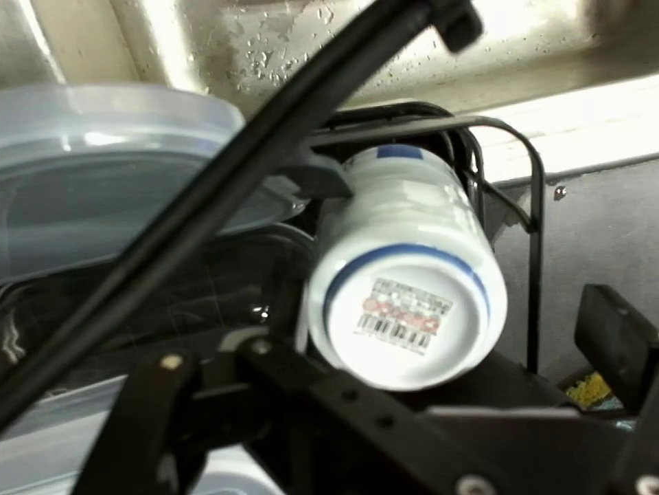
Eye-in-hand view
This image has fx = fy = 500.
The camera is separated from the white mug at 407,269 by 6.4 in.
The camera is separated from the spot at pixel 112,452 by 3.3 in.
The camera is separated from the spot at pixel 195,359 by 4.4 in.
